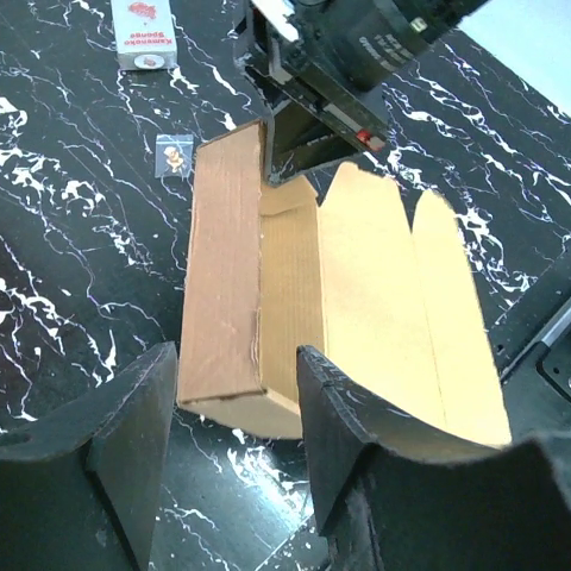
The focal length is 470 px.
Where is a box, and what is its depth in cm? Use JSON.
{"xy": [145, 36], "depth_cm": 53.6}
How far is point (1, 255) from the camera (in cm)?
44.1
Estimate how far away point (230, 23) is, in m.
0.599
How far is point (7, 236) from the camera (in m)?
0.449
